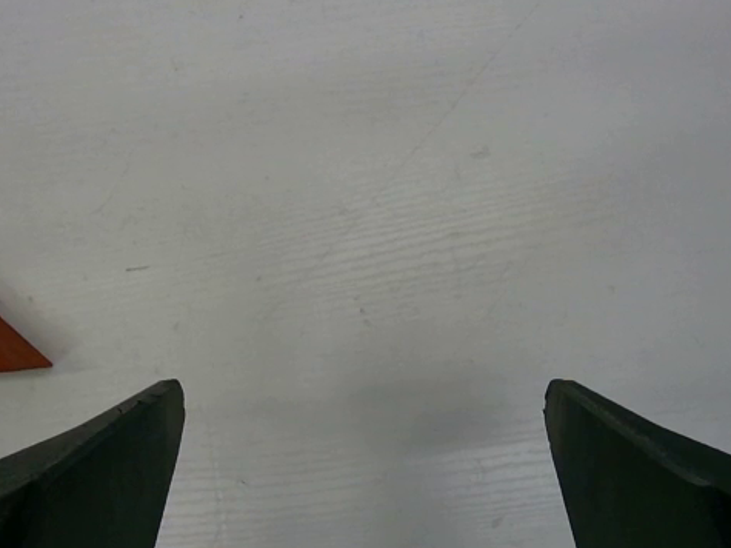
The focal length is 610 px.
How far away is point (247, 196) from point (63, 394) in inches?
4.41

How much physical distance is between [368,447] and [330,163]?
116 millimetres

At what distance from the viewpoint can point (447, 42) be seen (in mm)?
253

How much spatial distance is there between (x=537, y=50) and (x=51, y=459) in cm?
23.1

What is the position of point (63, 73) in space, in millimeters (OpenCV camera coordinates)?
(-128, -85, 263)

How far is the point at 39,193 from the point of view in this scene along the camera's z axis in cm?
25.8

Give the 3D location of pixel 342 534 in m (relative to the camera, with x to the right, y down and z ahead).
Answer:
(-0.009, 0.105, 0.237)

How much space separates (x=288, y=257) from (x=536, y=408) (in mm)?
116

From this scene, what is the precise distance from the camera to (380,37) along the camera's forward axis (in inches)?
10.05

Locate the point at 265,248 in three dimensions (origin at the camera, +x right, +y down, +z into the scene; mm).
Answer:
(-41, -10, 250)

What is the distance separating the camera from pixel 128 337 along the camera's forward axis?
0.820ft

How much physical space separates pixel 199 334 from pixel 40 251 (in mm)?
77

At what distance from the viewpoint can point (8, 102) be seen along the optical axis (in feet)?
0.86

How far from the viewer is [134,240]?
9.99 inches

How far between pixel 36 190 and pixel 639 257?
251 mm

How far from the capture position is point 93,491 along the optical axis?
0.10 meters

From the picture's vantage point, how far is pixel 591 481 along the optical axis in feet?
0.38

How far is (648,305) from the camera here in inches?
9.34
